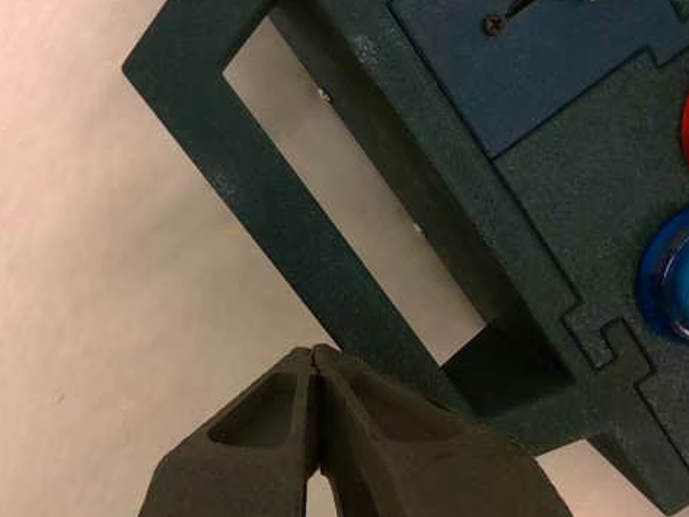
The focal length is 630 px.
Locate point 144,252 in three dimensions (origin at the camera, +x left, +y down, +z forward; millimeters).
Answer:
(67, -2, 207)

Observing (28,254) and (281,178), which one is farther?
(28,254)

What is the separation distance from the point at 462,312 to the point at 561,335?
8.7 centimetres

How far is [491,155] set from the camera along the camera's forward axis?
0.427ft

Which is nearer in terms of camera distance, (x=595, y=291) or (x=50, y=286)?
(x=595, y=291)

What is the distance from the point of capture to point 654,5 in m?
0.13

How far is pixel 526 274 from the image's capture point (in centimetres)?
13.8

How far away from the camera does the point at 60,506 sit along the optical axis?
0.728 feet

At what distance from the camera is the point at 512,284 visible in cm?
14.0

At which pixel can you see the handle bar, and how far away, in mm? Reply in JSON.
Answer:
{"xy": [239, 171], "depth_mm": 122}

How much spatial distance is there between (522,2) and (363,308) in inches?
2.63

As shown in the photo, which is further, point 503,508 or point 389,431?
point 389,431

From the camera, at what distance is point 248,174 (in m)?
0.12

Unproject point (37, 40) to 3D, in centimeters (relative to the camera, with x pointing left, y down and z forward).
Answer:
(9.6, -6.8, 18.7)

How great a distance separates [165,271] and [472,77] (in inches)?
4.97

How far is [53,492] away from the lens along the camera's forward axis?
220 mm

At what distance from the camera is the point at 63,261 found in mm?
203

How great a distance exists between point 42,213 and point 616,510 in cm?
24.7
